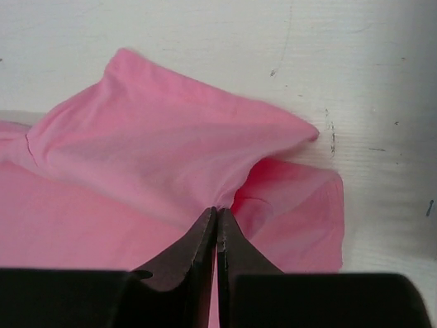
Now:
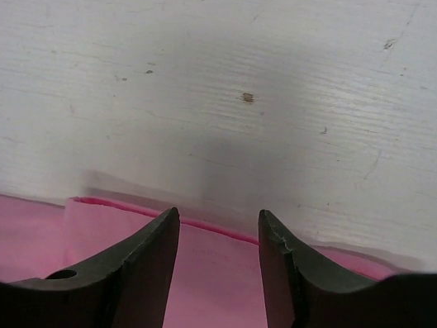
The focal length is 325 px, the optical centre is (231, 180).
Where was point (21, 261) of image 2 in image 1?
[57, 252]
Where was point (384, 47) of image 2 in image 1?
[271, 75]
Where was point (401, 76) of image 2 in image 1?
[285, 90]
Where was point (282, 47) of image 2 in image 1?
[209, 85]
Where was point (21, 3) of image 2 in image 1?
[60, 84]
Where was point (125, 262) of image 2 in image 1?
on the gripper
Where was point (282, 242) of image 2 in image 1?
on the gripper
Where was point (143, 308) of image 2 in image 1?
on the gripper
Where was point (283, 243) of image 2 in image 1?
on the gripper
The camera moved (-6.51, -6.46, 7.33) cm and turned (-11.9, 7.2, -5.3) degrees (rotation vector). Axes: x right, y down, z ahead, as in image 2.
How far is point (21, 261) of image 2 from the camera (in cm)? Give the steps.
Same point in image 1: (57, 252)
Lens distortion: small
Corrected for the turn = (57, 252) rotated by (11.9, -7.2, 5.3) degrees = (1, 167)
Disparity in y = 167 - 261 = -94 px
Pixels from centre = 167 - 180 = -13 px
Depth = (focal length * move down - pixels from centre * move ahead) / disparity = (325 * (-6.46) - (-13) * 7.33) / (-94) = (-2099.5 - (-95.29)) / (-94) = -2004.21 / (-94) = 21.3 cm
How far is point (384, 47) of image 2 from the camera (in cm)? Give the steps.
Same point in image 1: (271, 75)
Lens distortion: small
Corrected for the turn = (271, 75) rotated by (11.9, -7.2, 5.3) degrees = (245, -2)
Disparity in x = 245 - 384 = -139 px
Pixels from centre = 245 - 231 = 14 px
Depth = (focal length * move right - pixels from centre * move ahead) / disparity = (325 * (-6.51) - 14 * 7.33) / (-139) = (-2115.75 - 102.62) / (-139) = -2218.37 / (-139) = 16.0 cm
